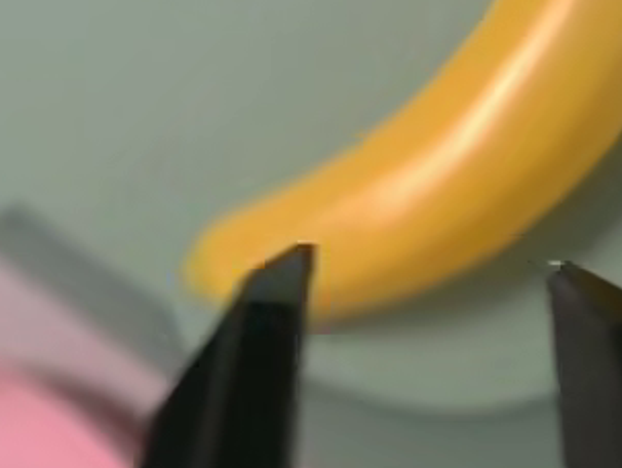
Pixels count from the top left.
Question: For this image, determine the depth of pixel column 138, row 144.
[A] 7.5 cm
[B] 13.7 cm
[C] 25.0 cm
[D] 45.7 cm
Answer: [C]

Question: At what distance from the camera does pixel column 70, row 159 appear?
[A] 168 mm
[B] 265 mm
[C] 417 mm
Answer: [B]

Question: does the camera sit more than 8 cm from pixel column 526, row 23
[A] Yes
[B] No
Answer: [A]

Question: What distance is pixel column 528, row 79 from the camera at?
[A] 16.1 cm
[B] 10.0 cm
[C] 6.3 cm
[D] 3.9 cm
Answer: [A]

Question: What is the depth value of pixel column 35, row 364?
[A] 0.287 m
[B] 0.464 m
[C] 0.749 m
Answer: [A]

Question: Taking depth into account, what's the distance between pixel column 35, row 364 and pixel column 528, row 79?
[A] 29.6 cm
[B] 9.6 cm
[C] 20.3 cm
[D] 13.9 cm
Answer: [C]

